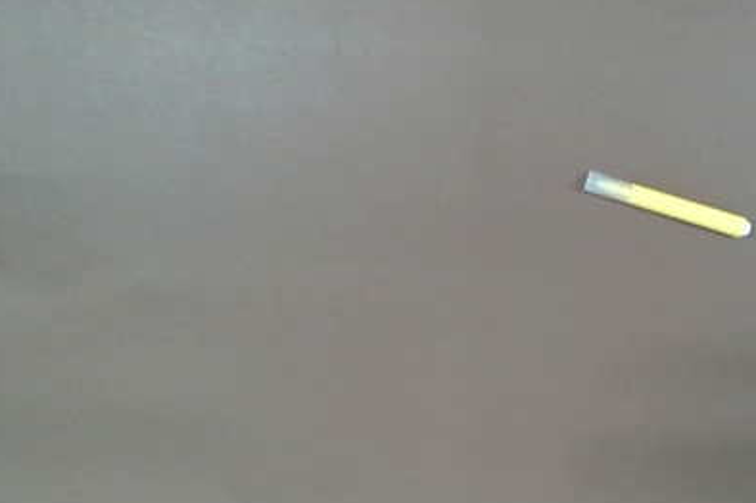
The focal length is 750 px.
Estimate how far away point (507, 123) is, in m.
0.572
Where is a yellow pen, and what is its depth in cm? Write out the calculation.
Position in the image: (599, 185)
Endpoints: (586, 179), (751, 230)
Apparent span = √((751 - 586)² + (230 - 179)²) = 173 px
Physical span ≈ 13.5 cm
Depth = focal length × physical span / apparent span = 750 × 13.5 / 173 = 58.5 cm
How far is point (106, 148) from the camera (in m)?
0.588
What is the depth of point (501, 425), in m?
0.620
